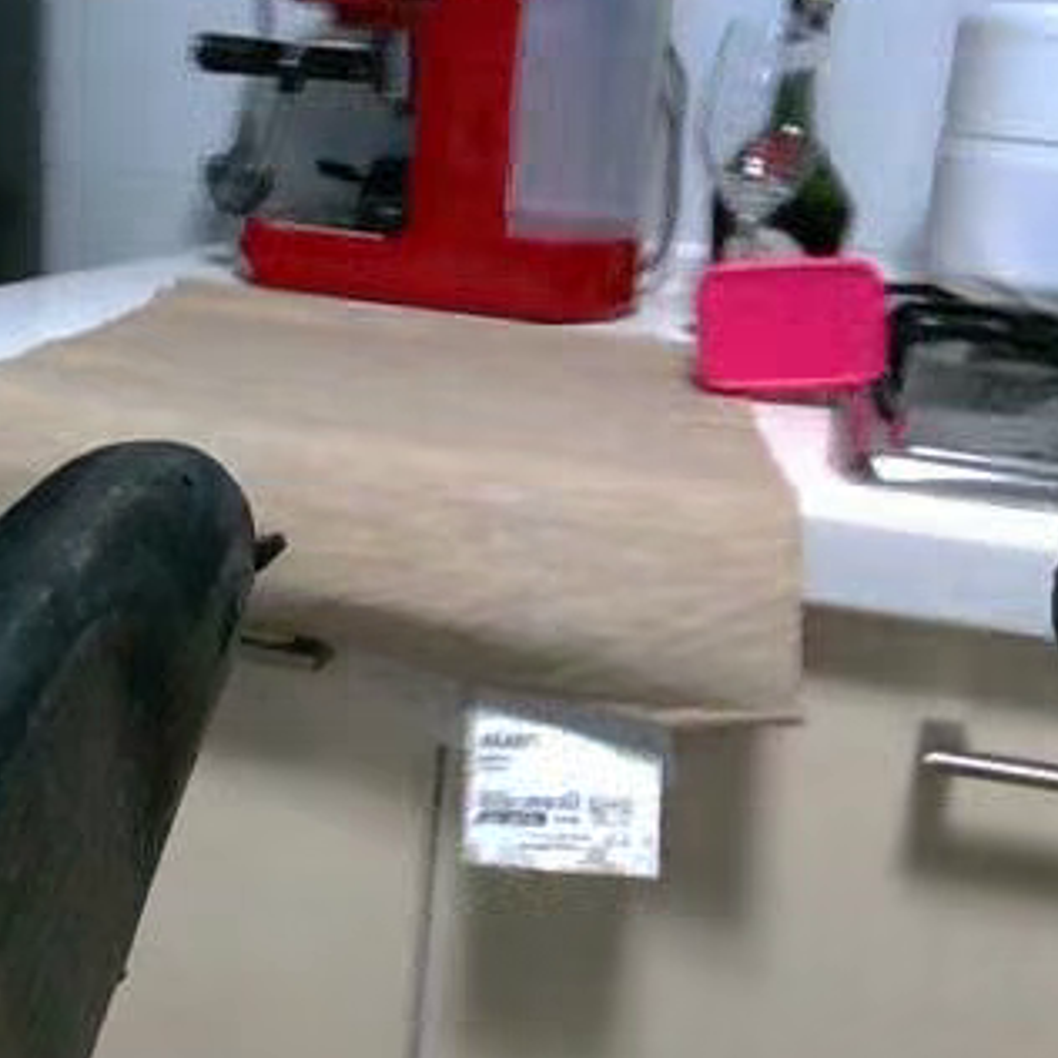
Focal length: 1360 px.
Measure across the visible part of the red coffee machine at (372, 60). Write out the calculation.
Actual span ≈ 30.7 cm
Edge pixels: (200, 38), (661, 99)
Apparent span = sqrt((661 - 200)^2 + (99 - 38)^2) = 465 px
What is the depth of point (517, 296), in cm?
81.0
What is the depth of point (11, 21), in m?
0.922
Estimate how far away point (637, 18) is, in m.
0.800
